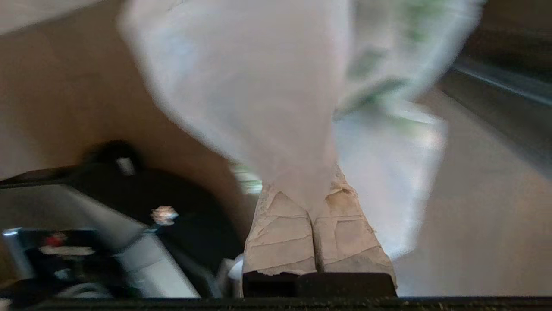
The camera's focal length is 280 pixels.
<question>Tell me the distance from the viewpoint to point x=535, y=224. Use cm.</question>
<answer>57.9 centimeters or so.</answer>
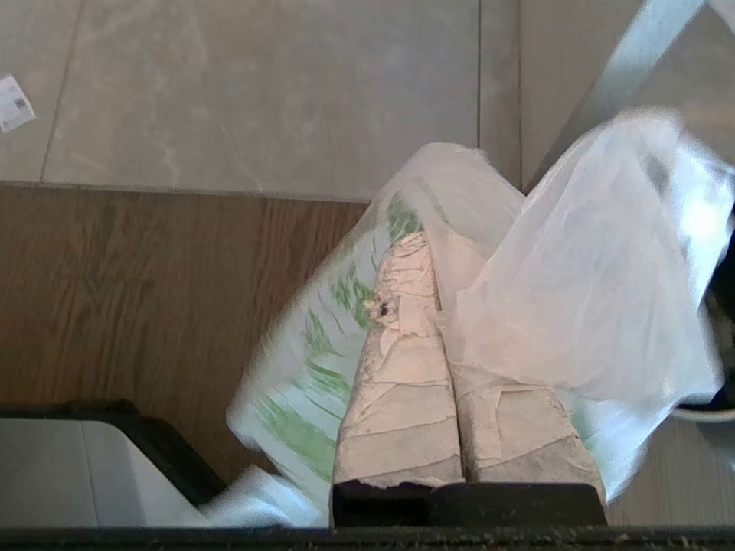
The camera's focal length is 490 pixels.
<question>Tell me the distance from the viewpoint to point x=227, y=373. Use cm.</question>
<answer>64.0 centimeters or so.</answer>
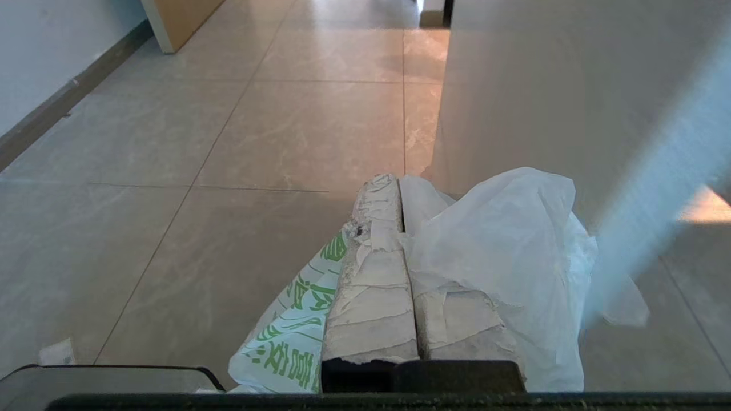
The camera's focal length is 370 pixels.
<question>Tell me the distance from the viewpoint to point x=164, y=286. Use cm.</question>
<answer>82.9 centimeters or so.</answer>
